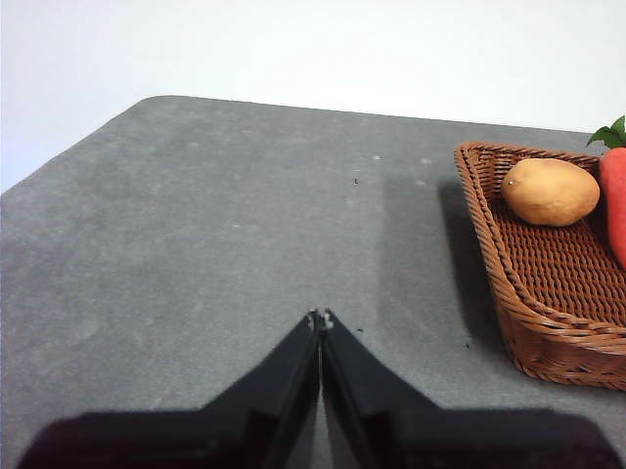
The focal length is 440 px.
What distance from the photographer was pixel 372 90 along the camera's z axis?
2.308ft

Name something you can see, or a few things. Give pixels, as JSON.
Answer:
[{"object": "wicker basket", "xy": [549, 304]}]

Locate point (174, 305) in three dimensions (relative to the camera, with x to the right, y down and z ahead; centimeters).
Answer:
(-10.1, 4.9, 30.9)

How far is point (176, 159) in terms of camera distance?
51.5 centimetres

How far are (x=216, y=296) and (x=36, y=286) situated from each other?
0.126m

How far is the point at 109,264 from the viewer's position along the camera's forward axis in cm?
34.2

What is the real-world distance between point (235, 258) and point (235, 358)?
0.345 ft

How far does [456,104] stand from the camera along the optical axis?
27.83 inches

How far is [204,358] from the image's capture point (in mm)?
271

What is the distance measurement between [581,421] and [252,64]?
28.24 inches

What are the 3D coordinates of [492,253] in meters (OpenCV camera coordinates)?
(0.118, 0.013, 0.304)

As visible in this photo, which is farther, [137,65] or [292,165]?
[137,65]

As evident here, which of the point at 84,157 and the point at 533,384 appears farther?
the point at 84,157

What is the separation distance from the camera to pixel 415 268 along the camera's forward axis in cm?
36.8

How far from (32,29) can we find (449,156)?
2.208 ft

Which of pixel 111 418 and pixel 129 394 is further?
pixel 129 394

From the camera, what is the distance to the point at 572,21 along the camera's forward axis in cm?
63.6

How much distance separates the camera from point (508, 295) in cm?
26.7
